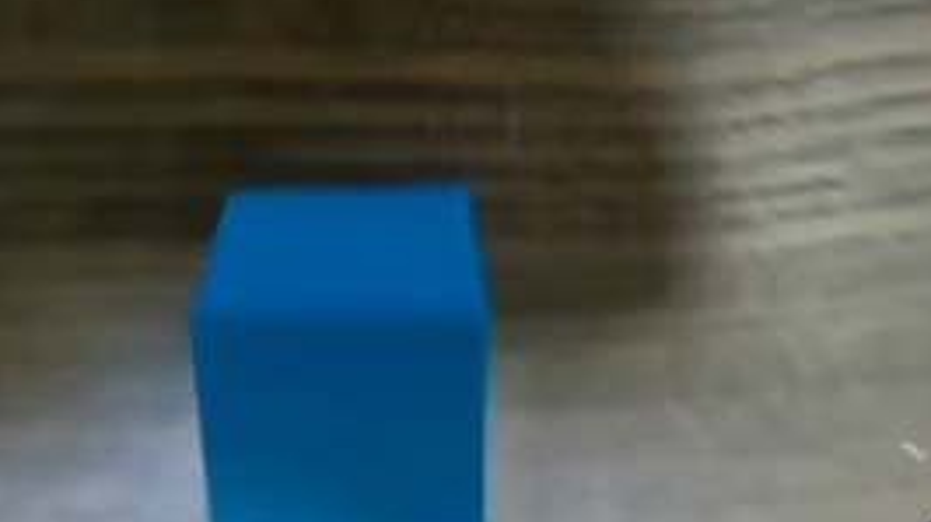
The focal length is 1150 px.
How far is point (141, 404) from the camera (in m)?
0.131
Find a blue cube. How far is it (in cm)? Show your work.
Location: (337, 320)
Edges: (198, 366), (489, 361)
Size in the image = √((489 - 198)² + (366 - 361)²) = 291 px
Physical size ≈ 2.5 cm
Distance = focal length · physical size / size in the image = 1150 · 2.5 / 291 = 9.9 cm
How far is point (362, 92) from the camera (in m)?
0.118
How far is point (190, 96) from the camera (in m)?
0.117
